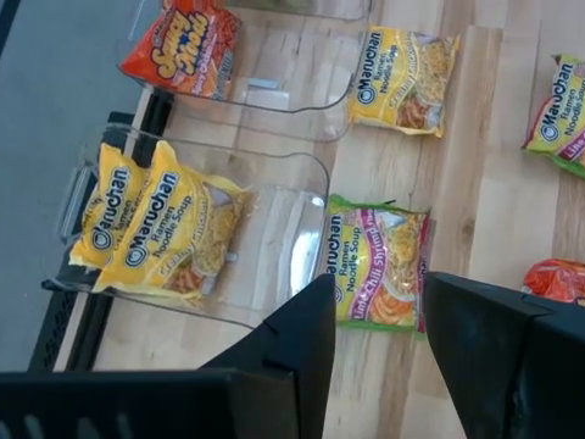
<question>6 centimeters of clearance, enough for the yellow Maruchan packet @ column 407, row 59?</question>
<answer>no</answer>
<question>To pick up the green packet @ column 375, row 232, how wide is it across (centimetres)?</question>
<answer>10.8 centimeters</answer>
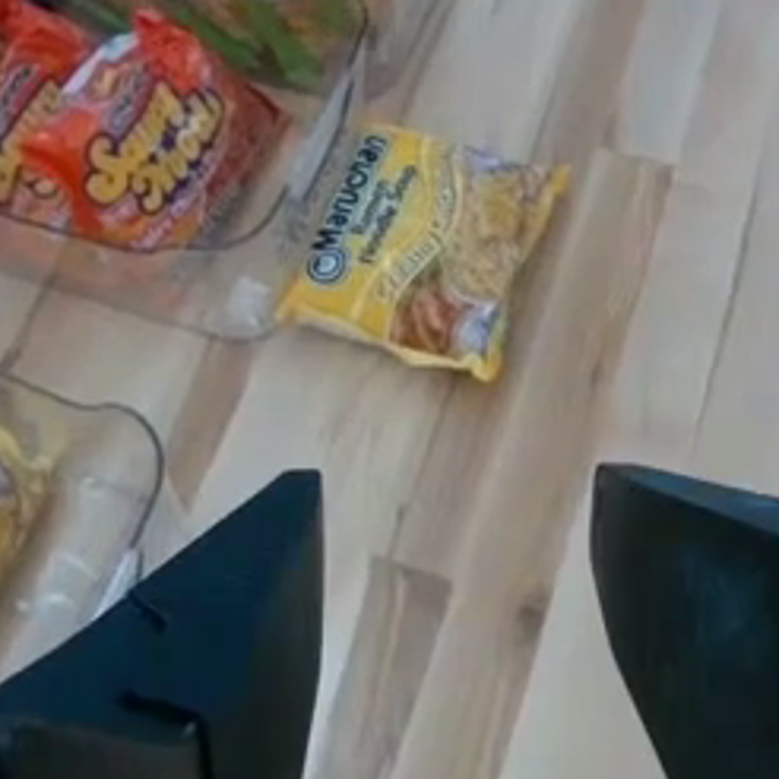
<question>4 centimeters of clearance, enough for the yellow packet @ column 432, row 229?</question>
<answer>no</answer>
<question>To pick up the red-orange packet @ column 150, row 144, how wide is it across (centimetres)?</question>
<answer>9.8 centimeters</answer>
